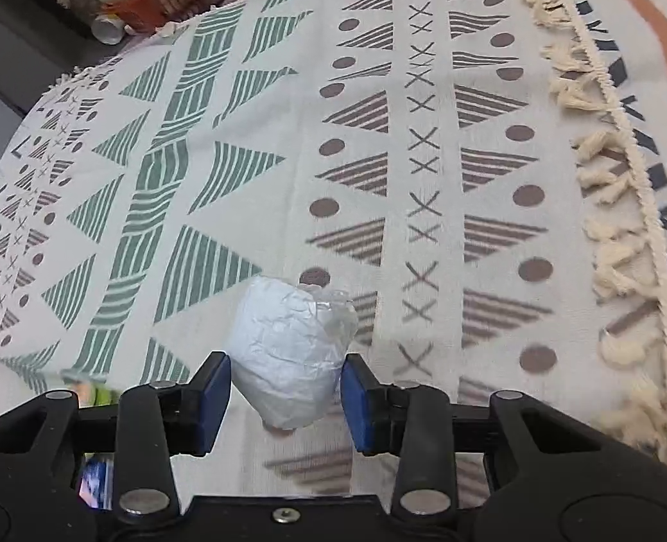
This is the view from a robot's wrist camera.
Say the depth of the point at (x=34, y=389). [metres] 0.332 m
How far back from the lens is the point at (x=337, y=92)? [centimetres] 32.3 cm
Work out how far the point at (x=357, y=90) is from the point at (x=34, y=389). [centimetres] 34.7 cm
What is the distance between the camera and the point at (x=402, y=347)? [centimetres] 23.6 cm
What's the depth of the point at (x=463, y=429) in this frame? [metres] 0.091 m
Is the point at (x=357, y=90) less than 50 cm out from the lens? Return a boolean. True
